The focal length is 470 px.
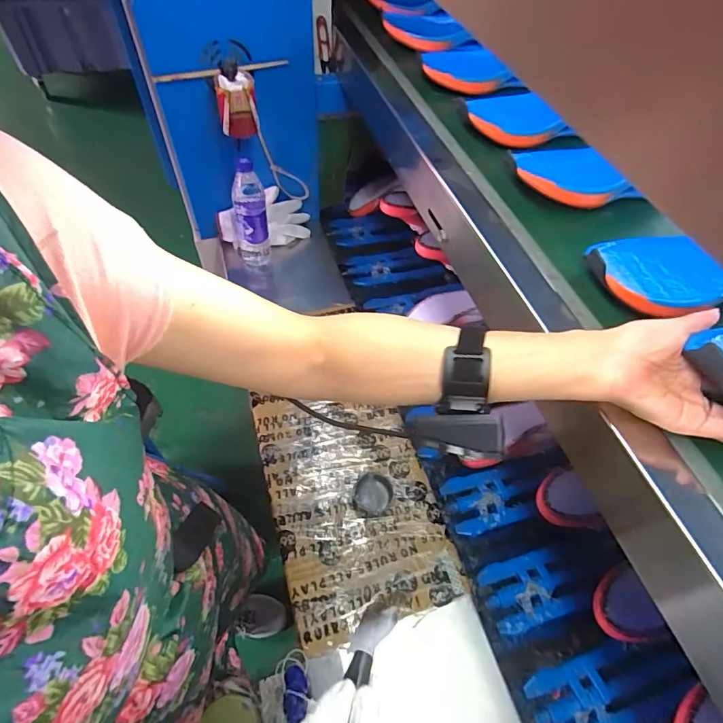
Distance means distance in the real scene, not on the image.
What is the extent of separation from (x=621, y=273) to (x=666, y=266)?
0.050 meters

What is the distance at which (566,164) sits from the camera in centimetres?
56.2

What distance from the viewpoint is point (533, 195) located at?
0.554 m

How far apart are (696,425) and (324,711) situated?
33.2 centimetres

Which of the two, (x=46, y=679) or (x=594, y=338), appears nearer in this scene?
(x=46, y=679)

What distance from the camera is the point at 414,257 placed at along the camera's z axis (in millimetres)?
1060

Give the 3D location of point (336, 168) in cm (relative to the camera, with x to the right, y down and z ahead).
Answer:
(-5.4, -42.3, 102.2)

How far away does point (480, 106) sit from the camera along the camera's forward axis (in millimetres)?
635

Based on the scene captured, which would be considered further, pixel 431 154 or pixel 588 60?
pixel 588 60

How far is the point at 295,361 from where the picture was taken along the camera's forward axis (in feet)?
1.198

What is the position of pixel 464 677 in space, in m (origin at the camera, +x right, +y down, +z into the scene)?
(0.131, 0.402, 0.595)

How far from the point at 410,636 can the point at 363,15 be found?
3.363 ft

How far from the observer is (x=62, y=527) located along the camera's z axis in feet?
0.659

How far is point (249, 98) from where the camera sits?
0.788 meters

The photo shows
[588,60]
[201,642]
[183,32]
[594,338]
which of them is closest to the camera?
[594,338]

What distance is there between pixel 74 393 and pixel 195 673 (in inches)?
13.23

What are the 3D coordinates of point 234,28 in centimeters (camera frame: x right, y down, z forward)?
(-25.2, -65.8, 92.4)

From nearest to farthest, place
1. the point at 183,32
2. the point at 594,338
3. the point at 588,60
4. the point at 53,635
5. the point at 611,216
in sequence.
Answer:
the point at 53,635, the point at 594,338, the point at 611,216, the point at 588,60, the point at 183,32

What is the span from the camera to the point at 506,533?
0.910 metres

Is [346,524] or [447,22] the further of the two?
[447,22]

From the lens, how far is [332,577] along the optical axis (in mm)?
642

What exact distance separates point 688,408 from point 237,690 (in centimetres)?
62.1

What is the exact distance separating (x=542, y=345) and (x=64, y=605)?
33.9 cm
